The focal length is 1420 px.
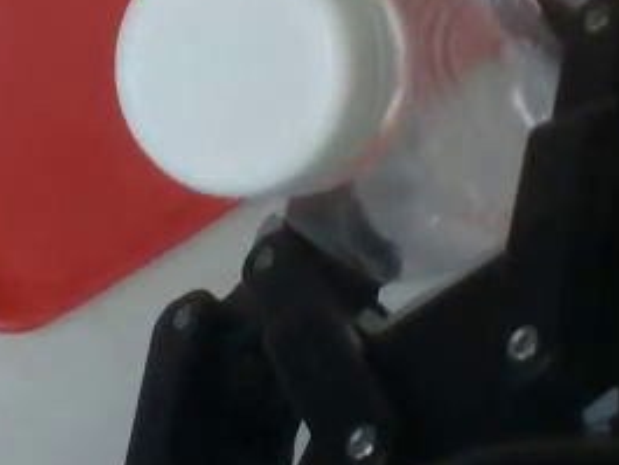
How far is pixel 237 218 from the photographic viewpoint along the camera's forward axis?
53.8 cm

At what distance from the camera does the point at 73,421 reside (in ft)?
1.964

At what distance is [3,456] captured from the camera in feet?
2.014

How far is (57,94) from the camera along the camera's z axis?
523mm

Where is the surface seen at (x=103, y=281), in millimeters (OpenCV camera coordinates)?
(-79, 19, 545)

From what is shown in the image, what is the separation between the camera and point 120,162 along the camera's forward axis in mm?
532

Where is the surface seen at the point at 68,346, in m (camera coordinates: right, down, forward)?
(-0.099, 0.047, 0.580)

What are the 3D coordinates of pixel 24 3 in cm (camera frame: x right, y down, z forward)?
(-10.2, -8.2, 50.9)

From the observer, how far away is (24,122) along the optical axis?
1.744 feet

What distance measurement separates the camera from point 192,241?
0.547m

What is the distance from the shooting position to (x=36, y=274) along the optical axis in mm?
561

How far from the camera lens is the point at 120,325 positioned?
57.2 cm
